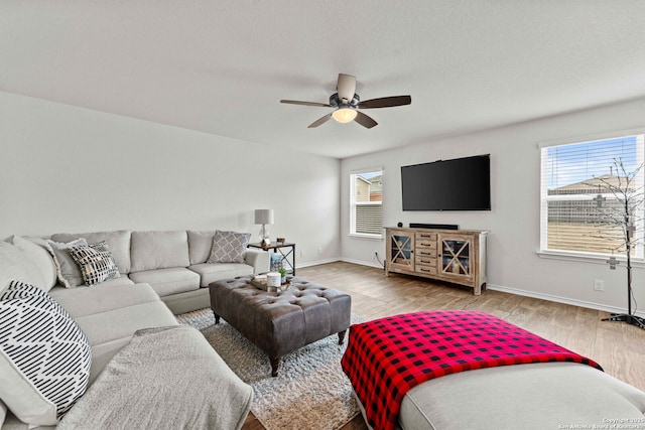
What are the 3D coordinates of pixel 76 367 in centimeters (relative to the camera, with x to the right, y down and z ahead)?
(-88, 54, 96)

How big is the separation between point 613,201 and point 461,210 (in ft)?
5.41

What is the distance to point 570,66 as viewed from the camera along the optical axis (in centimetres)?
225

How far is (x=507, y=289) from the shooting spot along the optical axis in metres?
3.84

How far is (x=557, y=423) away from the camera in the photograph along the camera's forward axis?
85cm

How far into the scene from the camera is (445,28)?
180 centimetres

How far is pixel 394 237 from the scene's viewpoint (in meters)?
4.80

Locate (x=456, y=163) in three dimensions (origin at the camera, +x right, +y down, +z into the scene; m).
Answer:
(2.11, -0.81, 4.28)

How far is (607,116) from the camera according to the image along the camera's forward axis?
3.09 m

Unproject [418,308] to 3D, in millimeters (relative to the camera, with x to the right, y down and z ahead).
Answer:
(1142, 1112, 3205)

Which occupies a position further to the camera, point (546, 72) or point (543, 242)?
point (543, 242)

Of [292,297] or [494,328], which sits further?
[292,297]

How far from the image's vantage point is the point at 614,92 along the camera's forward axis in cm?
271

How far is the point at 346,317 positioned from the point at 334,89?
2.14 m

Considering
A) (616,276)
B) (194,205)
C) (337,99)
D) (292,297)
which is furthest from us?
(194,205)

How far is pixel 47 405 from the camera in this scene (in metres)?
0.86

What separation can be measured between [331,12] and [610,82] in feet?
8.99

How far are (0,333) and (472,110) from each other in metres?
4.01

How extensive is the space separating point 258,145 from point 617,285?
5.22 meters

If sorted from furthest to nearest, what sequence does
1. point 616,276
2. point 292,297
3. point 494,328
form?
1. point 616,276
2. point 292,297
3. point 494,328

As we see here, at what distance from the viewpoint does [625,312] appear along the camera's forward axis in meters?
2.96

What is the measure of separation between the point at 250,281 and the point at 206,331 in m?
0.61

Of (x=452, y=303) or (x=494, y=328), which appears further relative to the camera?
(x=452, y=303)
